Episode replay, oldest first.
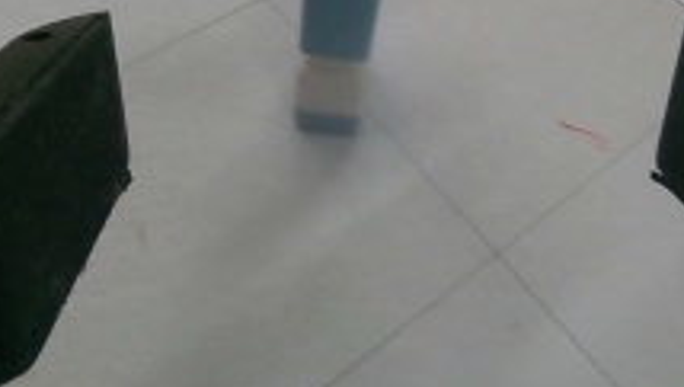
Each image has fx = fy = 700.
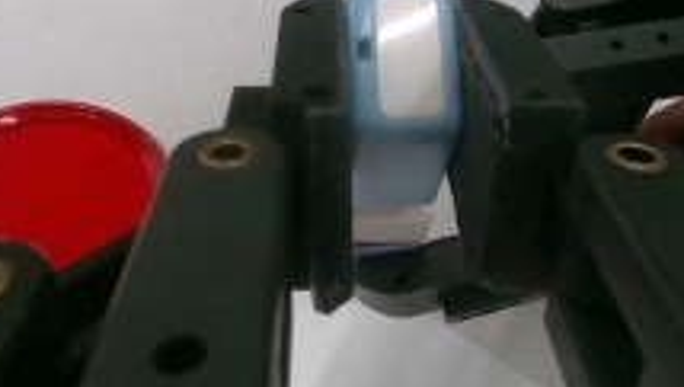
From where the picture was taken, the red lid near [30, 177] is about 0.210 m away.
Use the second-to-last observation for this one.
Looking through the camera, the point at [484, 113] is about 0.173 m away.
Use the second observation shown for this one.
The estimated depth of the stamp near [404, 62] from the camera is 0.101 m.
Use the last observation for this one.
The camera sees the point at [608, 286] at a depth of 0.071 m.
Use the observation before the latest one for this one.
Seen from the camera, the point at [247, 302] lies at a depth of 0.148 m.
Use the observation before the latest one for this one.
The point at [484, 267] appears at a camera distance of 0.155 m.
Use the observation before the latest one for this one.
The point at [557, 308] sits 0.152 m from the camera.
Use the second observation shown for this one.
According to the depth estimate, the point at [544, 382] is 0.218 m from the camera.
